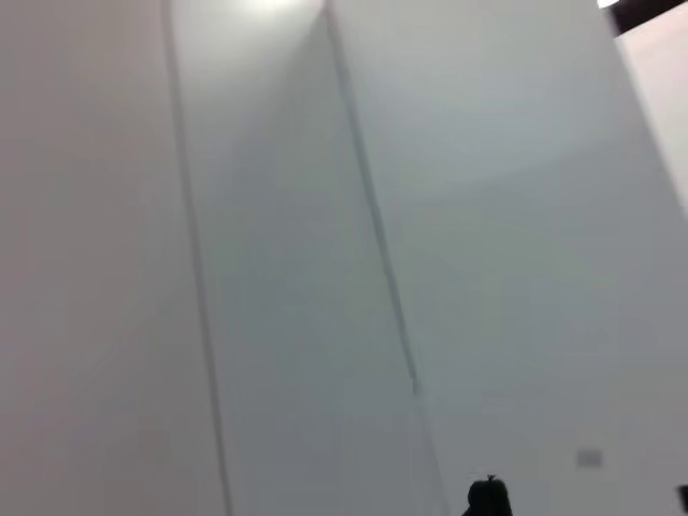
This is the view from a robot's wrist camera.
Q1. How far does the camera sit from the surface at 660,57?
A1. 2.883 m.

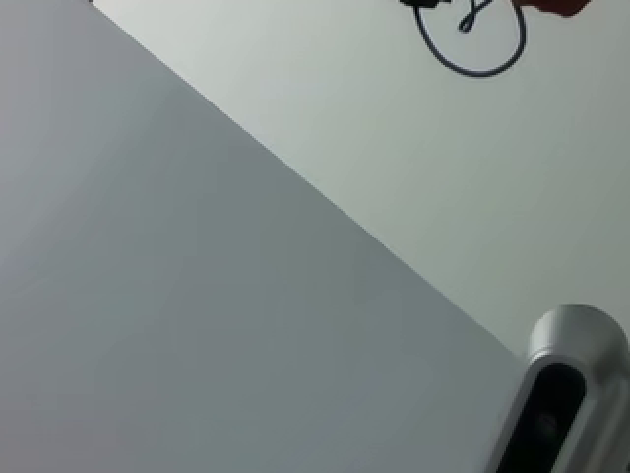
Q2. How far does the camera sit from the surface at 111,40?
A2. 0.923 m.

